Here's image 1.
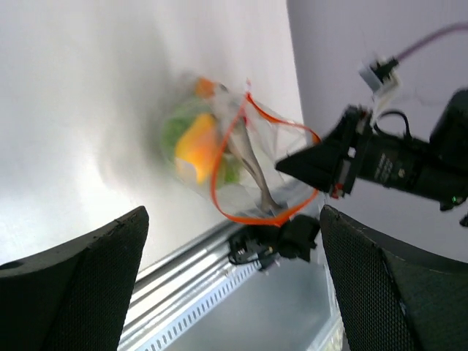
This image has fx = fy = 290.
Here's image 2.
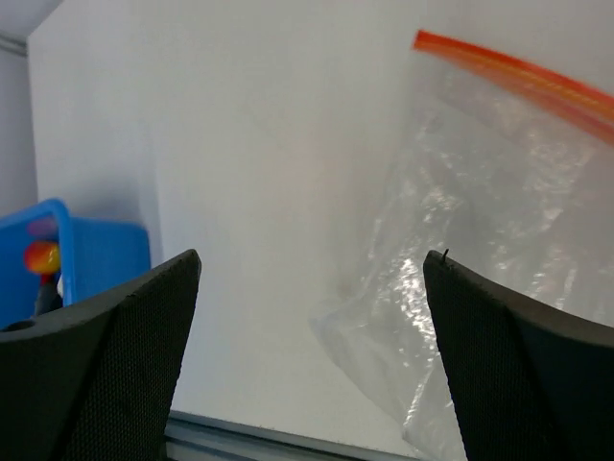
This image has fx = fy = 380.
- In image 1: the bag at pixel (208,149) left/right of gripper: Left.
